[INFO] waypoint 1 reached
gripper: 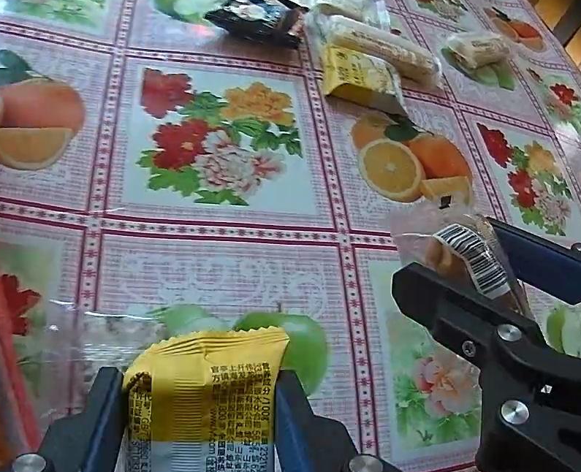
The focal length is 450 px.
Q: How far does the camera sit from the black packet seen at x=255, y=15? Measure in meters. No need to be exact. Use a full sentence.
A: The distance from the camera to the black packet seen at x=255, y=15 is 0.27 m.
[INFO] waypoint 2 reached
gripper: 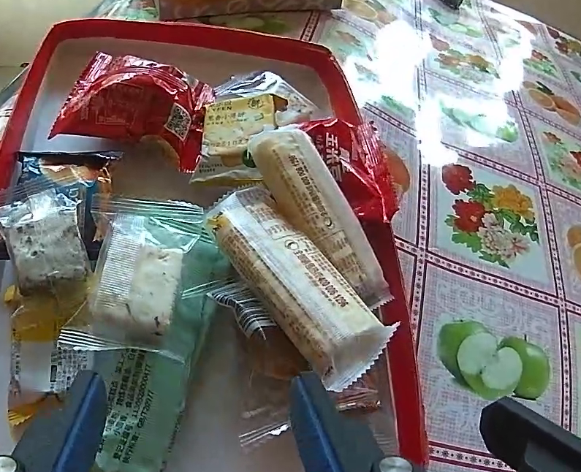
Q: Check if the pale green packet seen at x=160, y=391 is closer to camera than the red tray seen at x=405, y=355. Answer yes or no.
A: yes
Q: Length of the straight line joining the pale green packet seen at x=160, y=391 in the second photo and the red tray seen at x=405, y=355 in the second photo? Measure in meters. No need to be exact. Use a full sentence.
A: Measured point to point, the pale green packet seen at x=160, y=391 in the second photo and the red tray seen at x=405, y=355 in the second photo are 0.11 m apart.
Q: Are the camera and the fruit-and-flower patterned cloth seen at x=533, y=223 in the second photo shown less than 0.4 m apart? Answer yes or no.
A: yes
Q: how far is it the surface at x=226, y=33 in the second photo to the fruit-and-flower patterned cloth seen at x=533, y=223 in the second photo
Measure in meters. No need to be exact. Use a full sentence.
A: Measured point to point, the surface at x=226, y=33 in the second photo and the fruit-and-flower patterned cloth seen at x=533, y=223 in the second photo are 0.27 m apart.
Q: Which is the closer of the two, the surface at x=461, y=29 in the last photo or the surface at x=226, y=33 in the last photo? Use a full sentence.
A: Looking at the surface at x=461, y=29 in the last photo and the surface at x=226, y=33 in the last photo, what sits nearer the lens is the surface at x=226, y=33 in the last photo.
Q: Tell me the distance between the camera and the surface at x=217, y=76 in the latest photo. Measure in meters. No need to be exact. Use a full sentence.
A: From the lens, the surface at x=217, y=76 in the latest photo is about 0.29 m away.
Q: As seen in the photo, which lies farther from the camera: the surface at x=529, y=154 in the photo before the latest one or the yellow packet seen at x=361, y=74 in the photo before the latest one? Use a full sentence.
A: Of the surface at x=529, y=154 in the photo before the latest one and the yellow packet seen at x=361, y=74 in the photo before the latest one, the one with the larger depth is the surface at x=529, y=154 in the photo before the latest one.
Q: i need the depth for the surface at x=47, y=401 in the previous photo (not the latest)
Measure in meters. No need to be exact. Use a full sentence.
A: The camera depth at the surface at x=47, y=401 in the previous photo (not the latest) is 0.14 m.
